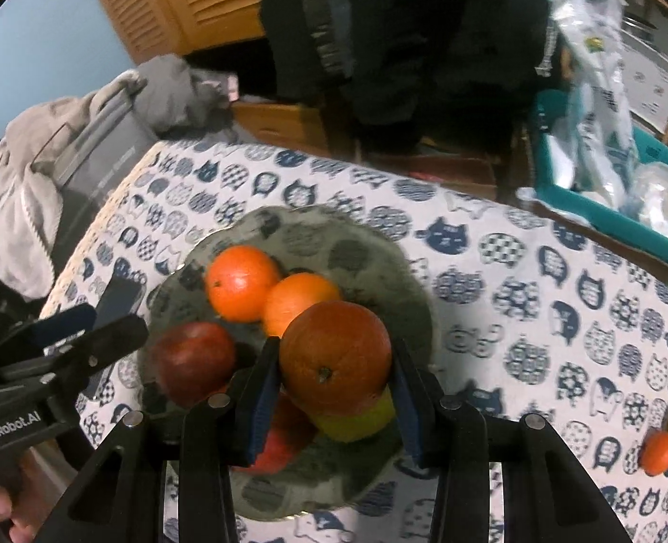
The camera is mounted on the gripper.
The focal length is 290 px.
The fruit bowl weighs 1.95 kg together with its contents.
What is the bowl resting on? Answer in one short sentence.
The bowl is on a table covered with a patterned cloth.
between pixel (518, 127) and the cat-print tablecloth at (514, 297) which is further from camera
Pixel (518, 127).
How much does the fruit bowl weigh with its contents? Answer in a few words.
1.95 kg
What depth does the camera see pixel (266, 454) at?
5.8 inches.
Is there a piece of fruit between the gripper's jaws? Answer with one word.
Yes
Pixel (187, 329) nearer to the lens than pixel (480, 116)?
Yep.
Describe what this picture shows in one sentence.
A black gripper reaches over a bowl of oranges and apples on a table with a cat-print cloth, with clothes and a teal bin of plastic bags in the background.
